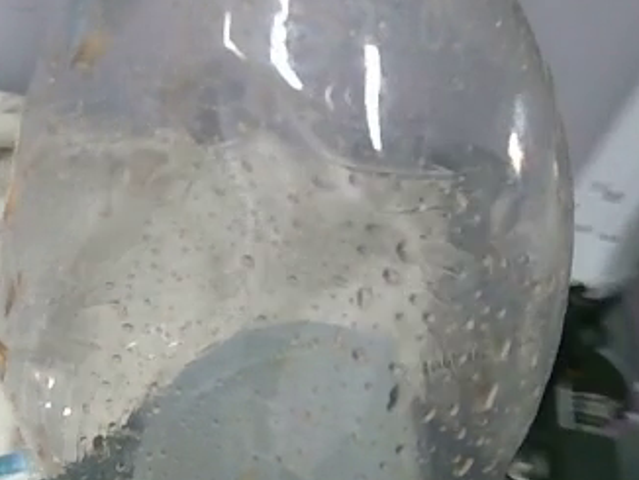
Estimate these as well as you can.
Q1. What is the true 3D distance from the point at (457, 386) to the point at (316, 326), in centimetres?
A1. 1.3 centimetres

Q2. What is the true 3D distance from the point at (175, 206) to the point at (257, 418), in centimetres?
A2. 1.9 centimetres

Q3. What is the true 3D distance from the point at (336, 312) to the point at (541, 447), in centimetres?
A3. 59.1 centimetres

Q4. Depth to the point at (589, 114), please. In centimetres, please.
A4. 81.6 centimetres

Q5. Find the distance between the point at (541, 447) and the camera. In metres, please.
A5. 0.602 metres

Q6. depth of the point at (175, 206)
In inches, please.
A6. 2.5 inches

